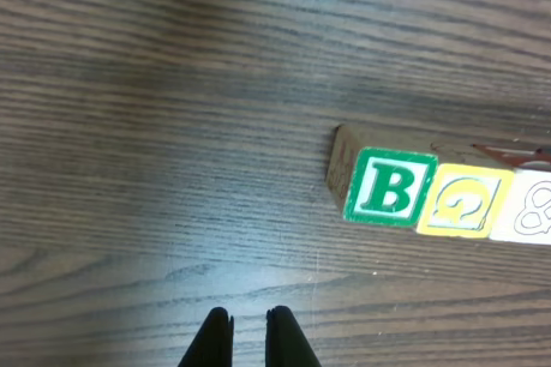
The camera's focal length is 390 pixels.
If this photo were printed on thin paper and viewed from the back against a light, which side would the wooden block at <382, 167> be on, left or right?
Left
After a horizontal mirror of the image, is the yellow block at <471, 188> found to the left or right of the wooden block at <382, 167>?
Left
